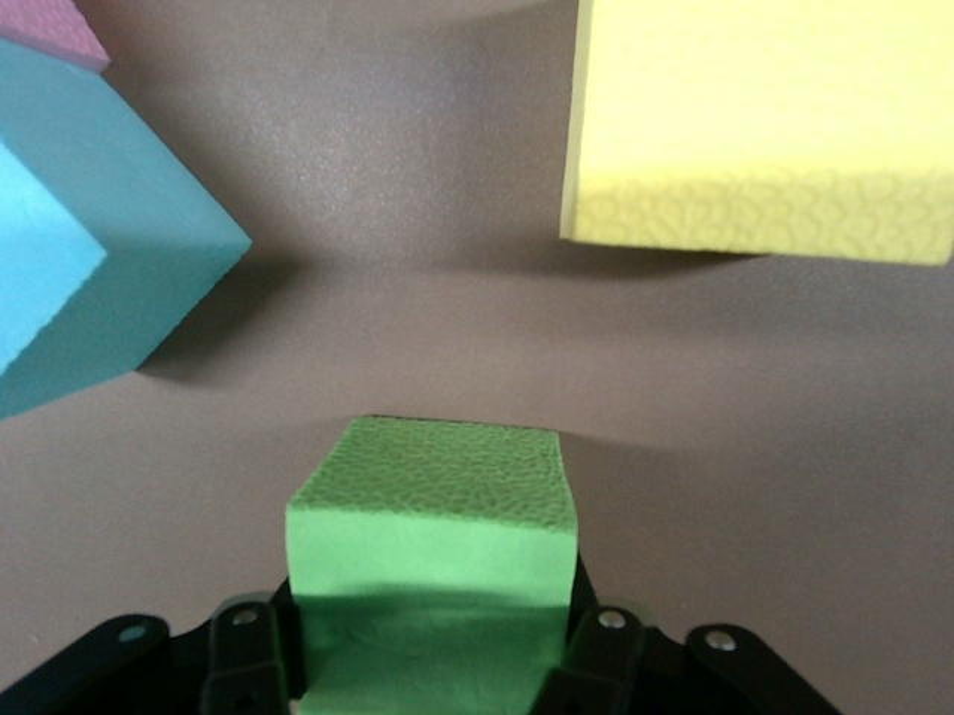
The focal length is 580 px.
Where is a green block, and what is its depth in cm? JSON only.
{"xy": [433, 529], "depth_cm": 11.5}
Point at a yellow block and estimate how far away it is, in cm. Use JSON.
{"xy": [740, 125], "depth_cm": 8.7}
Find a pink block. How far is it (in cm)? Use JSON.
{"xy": [48, 26], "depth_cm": 14.0}
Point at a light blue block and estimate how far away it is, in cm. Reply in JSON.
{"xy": [117, 242], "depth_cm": 11.4}
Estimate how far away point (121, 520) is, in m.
0.19
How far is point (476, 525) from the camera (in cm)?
11.4
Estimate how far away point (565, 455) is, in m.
0.17
